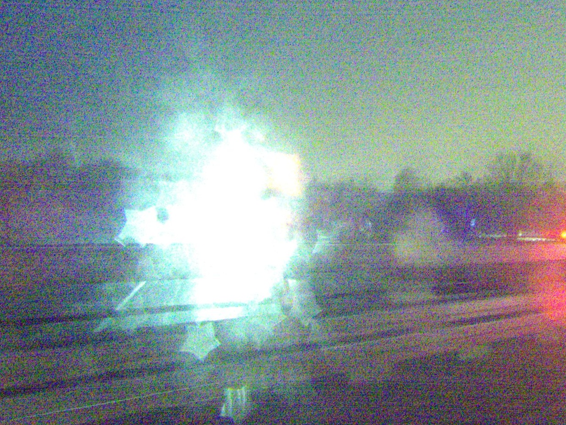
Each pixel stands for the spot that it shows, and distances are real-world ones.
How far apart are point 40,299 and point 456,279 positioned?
311cm

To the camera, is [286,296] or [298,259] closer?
[286,296]

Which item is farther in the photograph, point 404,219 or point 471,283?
point 471,283

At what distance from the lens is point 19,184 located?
4311 cm

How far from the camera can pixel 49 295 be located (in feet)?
7.95

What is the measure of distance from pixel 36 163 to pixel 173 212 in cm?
2307

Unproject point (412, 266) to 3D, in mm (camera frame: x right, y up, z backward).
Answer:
(999, -402, -3372)

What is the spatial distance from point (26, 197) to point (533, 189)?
47.1m

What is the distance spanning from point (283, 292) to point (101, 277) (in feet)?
3.71

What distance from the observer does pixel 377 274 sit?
346cm

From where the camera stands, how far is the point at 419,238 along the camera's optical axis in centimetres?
329

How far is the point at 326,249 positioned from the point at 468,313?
1418mm

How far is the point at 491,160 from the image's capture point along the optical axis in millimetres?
42339

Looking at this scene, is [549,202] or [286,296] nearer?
[286,296]

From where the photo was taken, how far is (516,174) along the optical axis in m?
40.4

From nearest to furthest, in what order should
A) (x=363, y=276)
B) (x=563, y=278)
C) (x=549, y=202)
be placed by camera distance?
(x=363, y=276) → (x=563, y=278) → (x=549, y=202)

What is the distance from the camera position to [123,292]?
2.59 meters

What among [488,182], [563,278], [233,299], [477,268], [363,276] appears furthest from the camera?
[488,182]

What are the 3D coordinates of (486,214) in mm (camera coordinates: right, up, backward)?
(19029, -149, -40286)

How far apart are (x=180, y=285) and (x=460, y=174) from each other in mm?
48197

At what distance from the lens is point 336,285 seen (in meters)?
3.23

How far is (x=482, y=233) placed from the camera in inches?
1591

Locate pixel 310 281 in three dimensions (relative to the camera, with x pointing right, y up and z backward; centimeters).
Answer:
(20, -47, -315)
